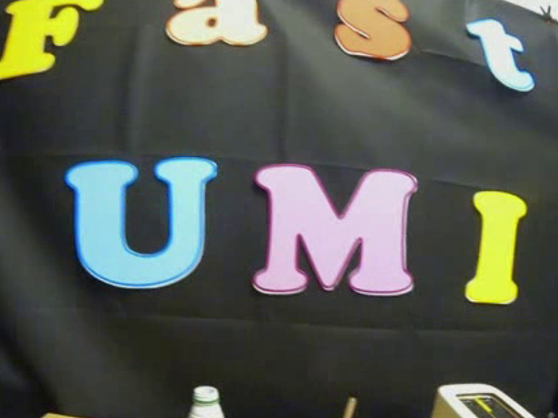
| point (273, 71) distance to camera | 96.2 cm |
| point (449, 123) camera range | 96.4 cm |
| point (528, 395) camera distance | 84.5 cm |
